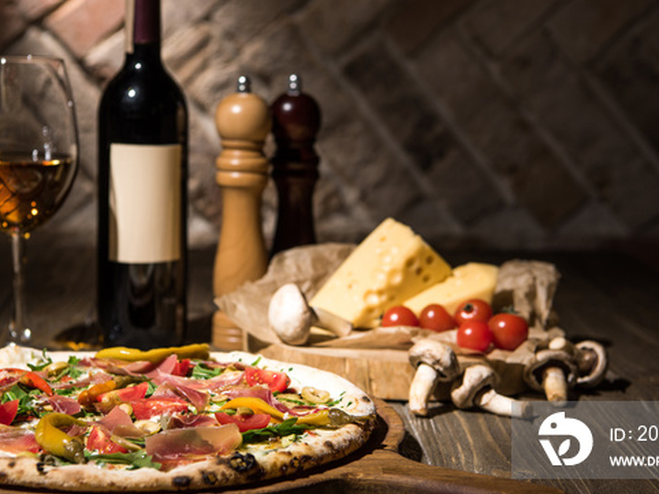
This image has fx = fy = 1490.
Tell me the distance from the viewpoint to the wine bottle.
The camera is 1.173 m from the wine bottle.
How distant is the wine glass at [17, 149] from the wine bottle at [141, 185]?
roughly 0.100 m
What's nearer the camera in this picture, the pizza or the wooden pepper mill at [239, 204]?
Closer: the pizza
